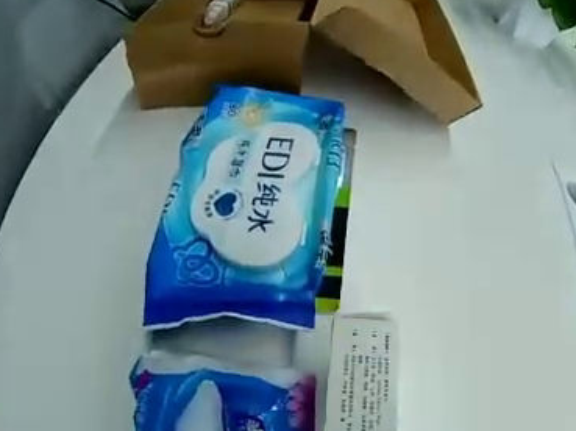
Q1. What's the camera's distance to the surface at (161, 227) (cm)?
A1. approx. 19.3 cm

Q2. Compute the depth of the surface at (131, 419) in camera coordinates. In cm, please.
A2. approx. 16.1 cm

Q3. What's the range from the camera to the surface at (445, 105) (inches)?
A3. approx. 10.1 in

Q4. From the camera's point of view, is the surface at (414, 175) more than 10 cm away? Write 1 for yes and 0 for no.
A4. 1

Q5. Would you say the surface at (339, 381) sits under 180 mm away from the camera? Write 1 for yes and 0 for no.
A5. 1

